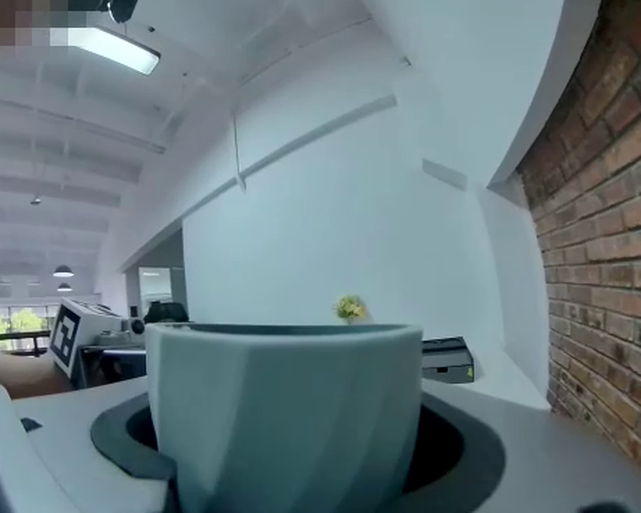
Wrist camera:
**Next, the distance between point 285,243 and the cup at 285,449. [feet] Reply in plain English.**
The segment joining point 285,243 and the cup at 285,449 has a length of 4 feet.

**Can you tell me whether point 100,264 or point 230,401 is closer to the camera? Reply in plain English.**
Looking at point 100,264 and point 230,401, the camera sits closer to point 230,401.

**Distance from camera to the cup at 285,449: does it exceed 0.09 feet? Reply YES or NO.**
YES

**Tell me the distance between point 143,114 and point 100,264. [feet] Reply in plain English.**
Going straight from point 143,114 to point 100,264 covers 15 feet.

